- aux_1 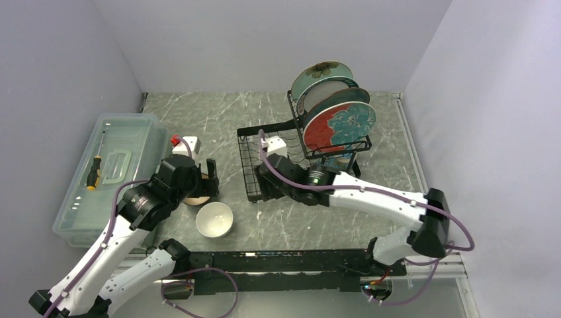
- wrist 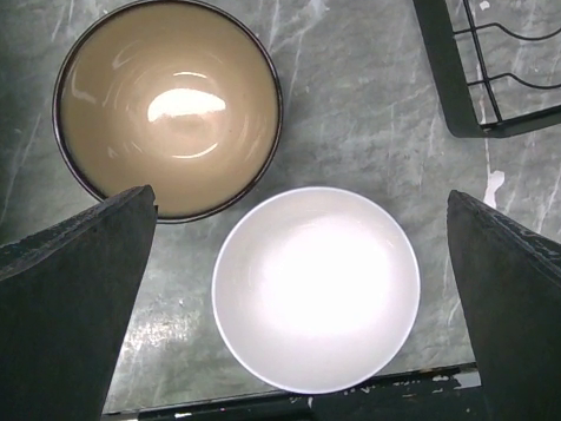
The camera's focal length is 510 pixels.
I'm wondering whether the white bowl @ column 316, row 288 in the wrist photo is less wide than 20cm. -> Yep.
